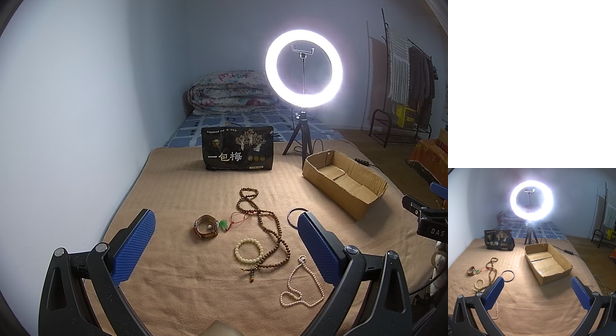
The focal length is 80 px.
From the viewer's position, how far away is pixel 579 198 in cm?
127.4

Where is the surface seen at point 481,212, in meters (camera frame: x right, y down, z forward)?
(-0.610, -0.467, 0.718)

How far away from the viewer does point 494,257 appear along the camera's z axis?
18.81 inches

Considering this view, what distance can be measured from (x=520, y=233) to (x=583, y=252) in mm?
1100

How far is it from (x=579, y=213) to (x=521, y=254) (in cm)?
180.6

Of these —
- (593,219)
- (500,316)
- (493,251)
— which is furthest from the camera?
(593,219)

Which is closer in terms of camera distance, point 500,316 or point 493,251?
point 500,316

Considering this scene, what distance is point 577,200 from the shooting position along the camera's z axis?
4.326 feet

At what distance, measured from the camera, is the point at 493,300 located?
7.3cm

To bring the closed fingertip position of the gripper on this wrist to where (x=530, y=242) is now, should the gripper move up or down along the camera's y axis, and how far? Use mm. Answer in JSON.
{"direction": "up", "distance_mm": 102}

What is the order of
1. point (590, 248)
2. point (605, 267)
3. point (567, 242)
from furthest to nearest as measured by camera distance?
point (590, 248) → point (605, 267) → point (567, 242)

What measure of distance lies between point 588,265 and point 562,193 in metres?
1.52

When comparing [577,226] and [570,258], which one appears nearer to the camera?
[570,258]

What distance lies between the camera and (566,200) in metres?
1.37

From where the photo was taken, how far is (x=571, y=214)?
1.53m

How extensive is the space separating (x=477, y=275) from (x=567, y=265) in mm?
474

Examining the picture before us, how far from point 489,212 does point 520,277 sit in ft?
3.34

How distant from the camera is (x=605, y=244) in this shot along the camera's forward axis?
1.50 metres

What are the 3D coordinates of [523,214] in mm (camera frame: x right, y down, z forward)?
(-54, -239, 462)

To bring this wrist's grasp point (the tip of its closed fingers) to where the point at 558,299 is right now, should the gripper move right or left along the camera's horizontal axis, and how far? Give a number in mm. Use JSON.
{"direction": "right", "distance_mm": 90}

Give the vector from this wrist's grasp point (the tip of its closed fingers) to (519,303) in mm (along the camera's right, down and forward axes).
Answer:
(-59, 150, 118)

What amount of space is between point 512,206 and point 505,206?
1231 mm

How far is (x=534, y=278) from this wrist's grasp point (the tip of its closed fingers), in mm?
240

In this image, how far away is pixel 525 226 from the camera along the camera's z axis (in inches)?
43.97

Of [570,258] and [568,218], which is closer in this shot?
[570,258]

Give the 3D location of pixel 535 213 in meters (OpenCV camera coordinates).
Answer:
(0.018, -0.236, 0.447)

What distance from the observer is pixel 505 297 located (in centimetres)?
26.5
